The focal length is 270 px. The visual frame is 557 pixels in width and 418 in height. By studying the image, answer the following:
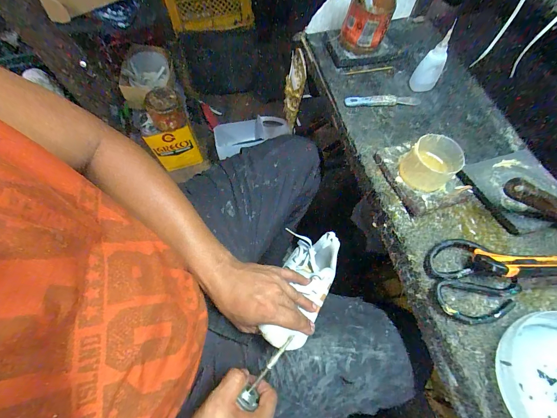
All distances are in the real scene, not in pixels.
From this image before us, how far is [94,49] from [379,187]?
2.804ft

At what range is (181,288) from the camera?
1.028 feet

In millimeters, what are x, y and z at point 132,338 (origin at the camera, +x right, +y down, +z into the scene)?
(-133, 118, 243)

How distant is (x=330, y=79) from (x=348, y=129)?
0.129 meters

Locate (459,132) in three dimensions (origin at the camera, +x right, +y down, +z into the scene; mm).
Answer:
(311, -131, 460)

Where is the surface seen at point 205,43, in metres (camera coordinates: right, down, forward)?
(-0.275, -0.623, 1.008)

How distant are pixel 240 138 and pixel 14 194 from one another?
87.2cm

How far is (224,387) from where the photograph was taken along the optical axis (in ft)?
0.946

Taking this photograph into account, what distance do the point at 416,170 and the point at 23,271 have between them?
42.0 cm

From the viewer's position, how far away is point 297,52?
1.881 feet

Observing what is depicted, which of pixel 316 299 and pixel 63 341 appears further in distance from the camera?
pixel 316 299

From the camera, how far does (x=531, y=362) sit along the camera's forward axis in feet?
0.978

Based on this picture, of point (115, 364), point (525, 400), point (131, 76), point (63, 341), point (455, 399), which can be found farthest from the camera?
point (131, 76)

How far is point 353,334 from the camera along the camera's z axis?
395mm

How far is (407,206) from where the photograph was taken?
384 millimetres

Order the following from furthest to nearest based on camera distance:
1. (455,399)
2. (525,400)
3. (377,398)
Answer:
(377,398) → (455,399) → (525,400)

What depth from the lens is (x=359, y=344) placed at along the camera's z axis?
38.3 centimetres

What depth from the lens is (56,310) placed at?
20.4cm

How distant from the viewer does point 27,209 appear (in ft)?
0.628

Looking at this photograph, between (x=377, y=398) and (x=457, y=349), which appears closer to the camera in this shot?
(x=457, y=349)

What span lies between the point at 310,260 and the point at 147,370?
0.935 feet

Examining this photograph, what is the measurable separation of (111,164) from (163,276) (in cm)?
14.7

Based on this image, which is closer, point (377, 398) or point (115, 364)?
point (115, 364)
